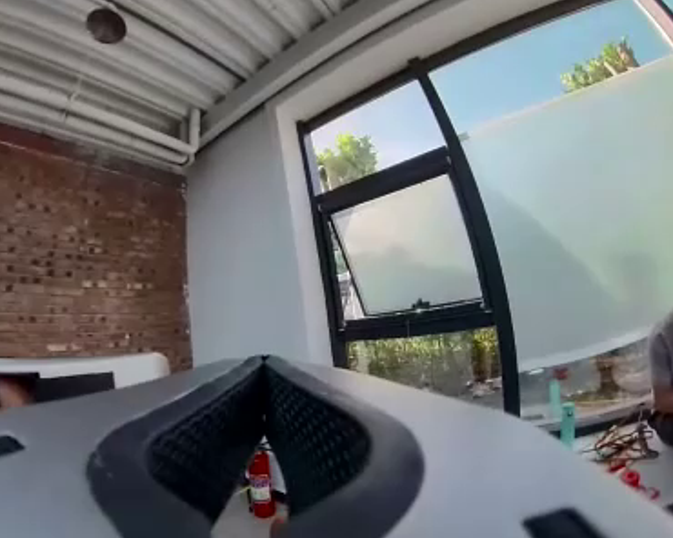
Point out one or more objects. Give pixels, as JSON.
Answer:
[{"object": "window", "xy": [406, 242]}]

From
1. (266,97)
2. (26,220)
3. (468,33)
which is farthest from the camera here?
(266,97)

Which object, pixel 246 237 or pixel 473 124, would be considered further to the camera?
pixel 246 237

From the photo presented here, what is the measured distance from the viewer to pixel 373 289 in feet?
6.39

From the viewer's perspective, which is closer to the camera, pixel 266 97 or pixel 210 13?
pixel 210 13

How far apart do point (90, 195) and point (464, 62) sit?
2.62m

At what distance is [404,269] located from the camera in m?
1.82

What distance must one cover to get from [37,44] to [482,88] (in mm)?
2731

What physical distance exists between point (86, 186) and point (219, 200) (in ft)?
3.23

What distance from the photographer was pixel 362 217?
179.1 cm

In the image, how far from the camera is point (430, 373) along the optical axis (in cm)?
167.8

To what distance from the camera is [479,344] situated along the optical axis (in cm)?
153.0

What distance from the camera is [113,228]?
149.4 centimetres

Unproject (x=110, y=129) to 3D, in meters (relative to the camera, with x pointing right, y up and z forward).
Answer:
(-1.461, 0.890, 1.253)

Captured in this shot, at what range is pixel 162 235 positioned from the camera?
1.85 metres

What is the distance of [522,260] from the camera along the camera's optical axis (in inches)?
51.79

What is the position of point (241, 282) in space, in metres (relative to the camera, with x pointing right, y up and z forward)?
(-0.611, -0.101, 1.716)

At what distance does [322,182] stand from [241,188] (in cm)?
58.0
